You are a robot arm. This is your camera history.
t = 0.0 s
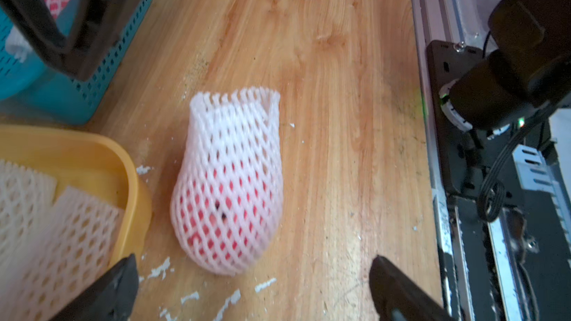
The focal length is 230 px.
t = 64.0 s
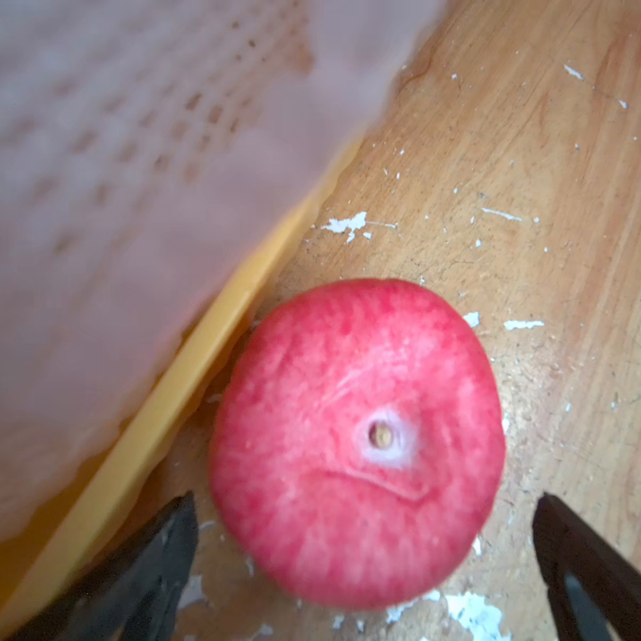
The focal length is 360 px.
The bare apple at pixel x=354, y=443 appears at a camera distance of 7.6cm.
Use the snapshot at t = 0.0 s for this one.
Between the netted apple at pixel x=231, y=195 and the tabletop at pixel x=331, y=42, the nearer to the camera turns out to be the netted apple.
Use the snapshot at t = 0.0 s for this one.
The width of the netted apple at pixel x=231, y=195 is 6.9cm.
